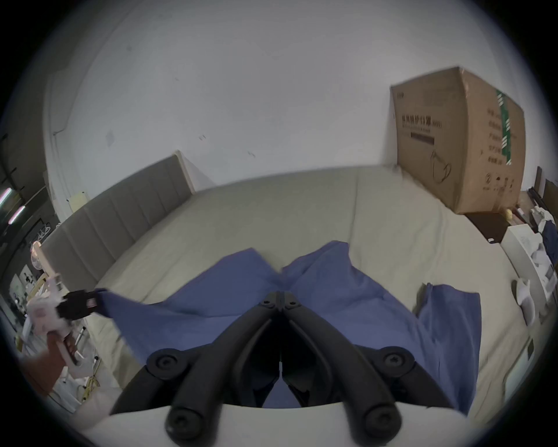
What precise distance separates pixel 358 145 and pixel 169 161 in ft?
4.216

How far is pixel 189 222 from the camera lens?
0.717 meters

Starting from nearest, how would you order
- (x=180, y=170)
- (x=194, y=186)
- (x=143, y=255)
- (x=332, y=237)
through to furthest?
(x=332, y=237)
(x=143, y=255)
(x=180, y=170)
(x=194, y=186)

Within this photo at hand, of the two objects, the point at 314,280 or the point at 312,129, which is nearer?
the point at 314,280

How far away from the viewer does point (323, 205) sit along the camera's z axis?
558 mm

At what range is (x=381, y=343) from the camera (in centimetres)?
16.1

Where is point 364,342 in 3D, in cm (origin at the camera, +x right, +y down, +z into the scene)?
(12.0, 16.6, 17.2)

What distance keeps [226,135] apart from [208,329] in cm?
108.8

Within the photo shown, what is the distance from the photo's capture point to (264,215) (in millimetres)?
589

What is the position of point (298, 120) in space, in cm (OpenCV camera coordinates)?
(11.3, -59.9, 84.2)

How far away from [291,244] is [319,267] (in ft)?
0.399

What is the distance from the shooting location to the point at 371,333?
0.592 ft

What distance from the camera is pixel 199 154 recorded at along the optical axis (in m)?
1.074

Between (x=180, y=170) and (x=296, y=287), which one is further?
(x=180, y=170)

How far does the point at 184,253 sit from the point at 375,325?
553 mm

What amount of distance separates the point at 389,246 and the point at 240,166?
101.6 centimetres

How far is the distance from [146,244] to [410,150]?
1.419 metres

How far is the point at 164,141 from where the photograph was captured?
105.0 cm

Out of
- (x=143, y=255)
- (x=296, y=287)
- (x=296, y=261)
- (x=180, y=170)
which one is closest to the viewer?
(x=296, y=287)

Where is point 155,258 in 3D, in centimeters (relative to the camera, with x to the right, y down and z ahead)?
(-47.1, 13.4, 51.1)

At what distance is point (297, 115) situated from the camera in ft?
2.709

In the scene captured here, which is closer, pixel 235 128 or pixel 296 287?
pixel 296 287

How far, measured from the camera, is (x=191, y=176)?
1196 millimetres
